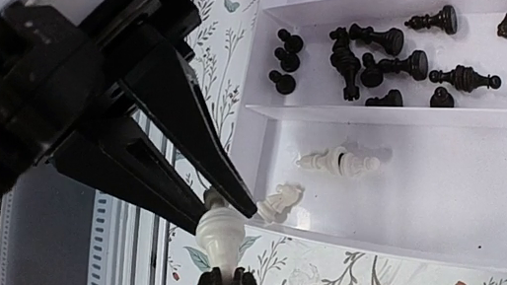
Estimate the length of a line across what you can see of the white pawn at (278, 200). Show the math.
Real size ≈ 3.2 cm
Edge pixels: (261, 215), (297, 185)
Size in the image = √((297 − 261)² + (215 − 185)²) = 47 px
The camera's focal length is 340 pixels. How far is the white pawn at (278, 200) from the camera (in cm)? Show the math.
Depth = focal length × real size ÷ size in the image = 340 × 3.2 ÷ 47 = 23.1 cm
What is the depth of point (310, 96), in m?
0.24
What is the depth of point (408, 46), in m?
0.20
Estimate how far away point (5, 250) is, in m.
0.54
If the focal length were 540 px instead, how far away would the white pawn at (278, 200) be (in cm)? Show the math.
Depth = focal length × real size ÷ size in the image = 540 × 3.2 ÷ 47 = 36.8 cm
